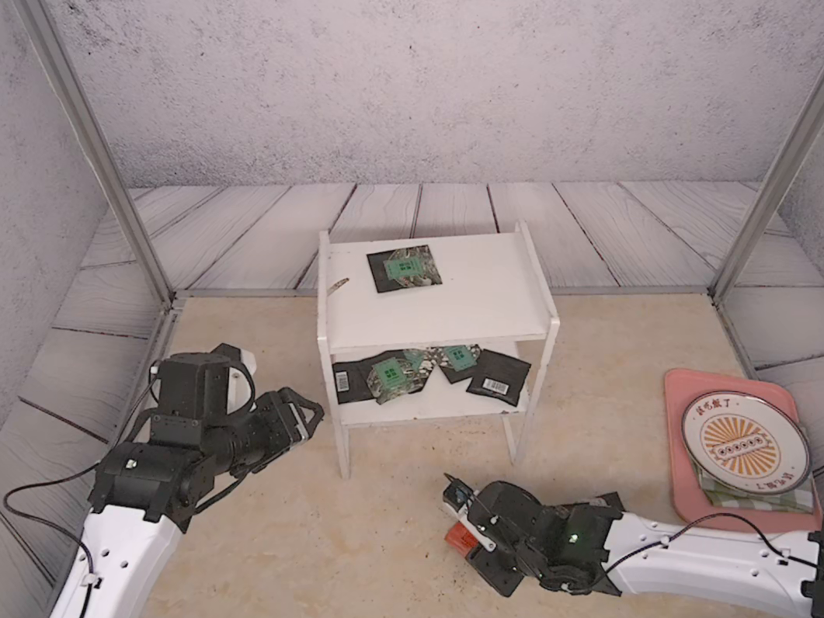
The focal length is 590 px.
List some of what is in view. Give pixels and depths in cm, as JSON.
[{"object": "green tea bag top shelf", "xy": [408, 266], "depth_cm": 80.0}, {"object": "green crumpled tea bag", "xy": [405, 373], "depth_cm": 88.7}, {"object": "black barcode tea bag", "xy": [349, 379], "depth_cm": 89.1}, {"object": "round patterned plate", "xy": [742, 441], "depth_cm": 98.6}, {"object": "small green tea bag", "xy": [458, 362], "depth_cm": 91.0}, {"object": "black barcode tea bag", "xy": [494, 376], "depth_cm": 88.3}]
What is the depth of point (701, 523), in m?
0.531
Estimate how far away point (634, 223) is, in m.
1.155
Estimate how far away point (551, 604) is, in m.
0.839
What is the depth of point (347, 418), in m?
0.849
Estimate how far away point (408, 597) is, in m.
0.845
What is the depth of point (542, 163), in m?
1.058
